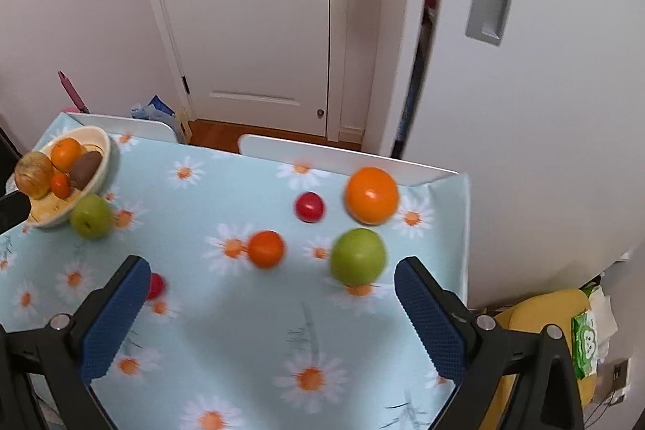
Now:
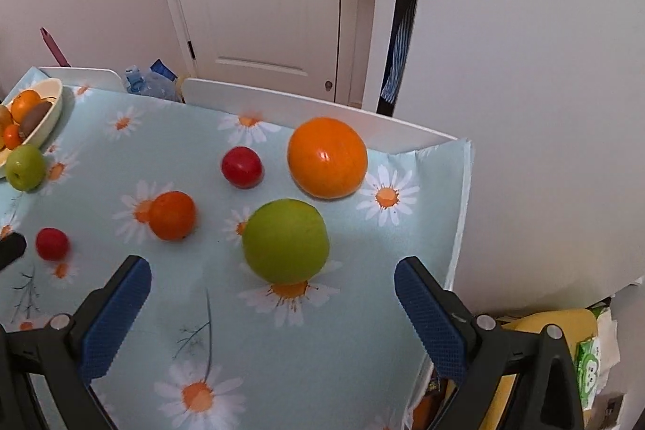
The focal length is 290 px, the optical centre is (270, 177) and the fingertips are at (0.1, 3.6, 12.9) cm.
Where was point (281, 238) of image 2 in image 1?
[363, 256]
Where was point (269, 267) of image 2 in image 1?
[353, 277]
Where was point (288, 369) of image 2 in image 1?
[370, 344]
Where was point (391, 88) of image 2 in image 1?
[402, 128]
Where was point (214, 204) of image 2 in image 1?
[292, 237]
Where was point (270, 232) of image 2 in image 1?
[358, 253]
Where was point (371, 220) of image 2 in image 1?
[404, 236]
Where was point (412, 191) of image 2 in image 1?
[429, 213]
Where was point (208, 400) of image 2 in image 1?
[319, 380]
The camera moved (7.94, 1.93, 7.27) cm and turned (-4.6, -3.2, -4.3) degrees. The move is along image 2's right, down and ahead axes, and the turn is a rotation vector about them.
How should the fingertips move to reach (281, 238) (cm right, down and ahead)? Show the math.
Match in image 1: (363, 256)
Lens distortion: too large to triangulate
Depth ≈ 15.5 cm
Right of the camera = (x - centre x) · depth / focal length = (281 - 270) · 15.5 / 290 = 0.6 cm
Down from the camera = (y - centre y) · depth / focal length = (238 - 177) · 15.5 / 290 = 3.3 cm
From the fingertips = (right, down, depth) - fingertips = (0.6, 3.3, 15.5) - (0.1, 3.6, 12.9) = (0.5, -0.3, 2.6) cm
Between the fingers? no
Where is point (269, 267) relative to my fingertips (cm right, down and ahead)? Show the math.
Match in image 1: (353, 277)
Lens distortion: too large to triangulate
Depth ≈ 15.8 cm
Right of the camera ≈ -0.1 cm
Down from the camera ≈ 5.1 cm
From the fingertips = (right, down, depth) - fingertips = (-0.1, 5.1, 15.8) - (0.1, 3.6, 12.9) = (-0.2, 1.5, 2.9) cm
Between the fingers? no
